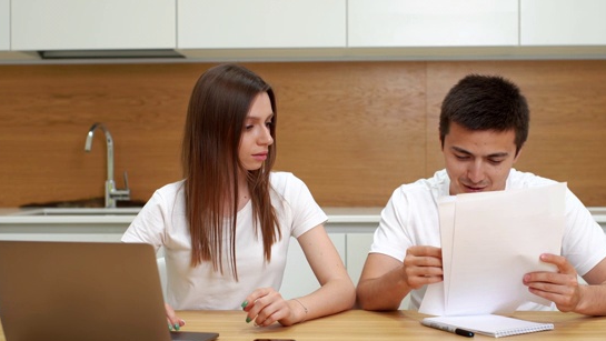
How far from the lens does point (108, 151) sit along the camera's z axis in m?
3.34

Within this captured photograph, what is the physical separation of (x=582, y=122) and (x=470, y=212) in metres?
2.22

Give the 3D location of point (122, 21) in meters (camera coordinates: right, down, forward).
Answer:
(-0.72, -0.60, 3.06)

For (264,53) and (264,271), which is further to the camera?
(264,53)

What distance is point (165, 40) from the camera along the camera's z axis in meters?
3.06

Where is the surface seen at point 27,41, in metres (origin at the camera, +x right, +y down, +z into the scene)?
(-1.12, -0.52, 3.10)

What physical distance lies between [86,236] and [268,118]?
131 cm

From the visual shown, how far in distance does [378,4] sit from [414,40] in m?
0.20

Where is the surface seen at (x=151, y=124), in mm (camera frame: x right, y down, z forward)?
(-677, -204, 3414)

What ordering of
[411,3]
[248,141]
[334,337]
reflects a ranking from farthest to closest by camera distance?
1. [411,3]
2. [248,141]
3. [334,337]

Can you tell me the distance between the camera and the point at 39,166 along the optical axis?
11.3 feet

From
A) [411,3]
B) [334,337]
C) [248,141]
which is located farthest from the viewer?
[411,3]

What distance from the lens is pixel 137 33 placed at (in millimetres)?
3065

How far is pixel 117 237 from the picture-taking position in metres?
2.82

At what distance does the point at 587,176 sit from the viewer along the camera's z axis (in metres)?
3.31

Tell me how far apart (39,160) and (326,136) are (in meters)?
1.30

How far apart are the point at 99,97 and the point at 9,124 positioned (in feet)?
1.43

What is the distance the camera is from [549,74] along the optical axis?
130 inches

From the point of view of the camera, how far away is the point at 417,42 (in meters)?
2.99

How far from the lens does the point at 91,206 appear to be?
340 centimetres

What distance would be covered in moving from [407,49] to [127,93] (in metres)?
1.27

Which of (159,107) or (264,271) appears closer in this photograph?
(264,271)

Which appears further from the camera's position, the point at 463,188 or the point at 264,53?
the point at 264,53
